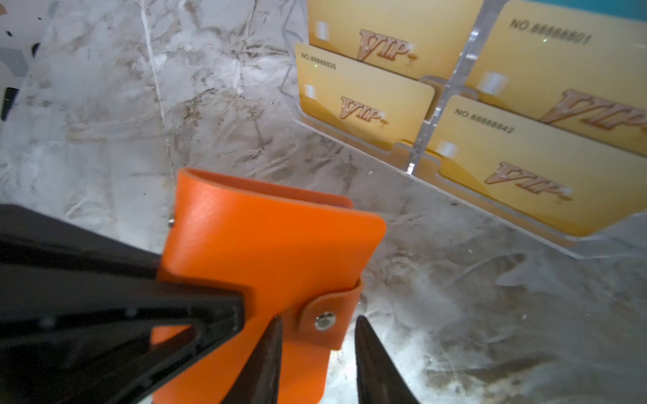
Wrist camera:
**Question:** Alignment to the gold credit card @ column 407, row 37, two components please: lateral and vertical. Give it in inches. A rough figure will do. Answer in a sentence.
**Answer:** To line the gripper up with the gold credit card @ column 407, row 37, it should move 2 in to the right and 4 in up.

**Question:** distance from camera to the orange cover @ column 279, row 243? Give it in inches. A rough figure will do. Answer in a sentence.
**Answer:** Seen from the camera, the orange cover @ column 279, row 243 lies at a depth of 3 in.

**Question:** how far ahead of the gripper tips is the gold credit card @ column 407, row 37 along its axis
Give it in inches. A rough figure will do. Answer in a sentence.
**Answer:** To be level with the gold credit card @ column 407, row 37, the gripper must still advance 3 in.

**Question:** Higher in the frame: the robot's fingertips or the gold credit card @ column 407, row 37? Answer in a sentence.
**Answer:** The gold credit card @ column 407, row 37 is higher in the frame.

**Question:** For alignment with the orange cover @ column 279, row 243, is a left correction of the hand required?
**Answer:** Yes

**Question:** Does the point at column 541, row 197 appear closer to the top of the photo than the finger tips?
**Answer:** Yes.

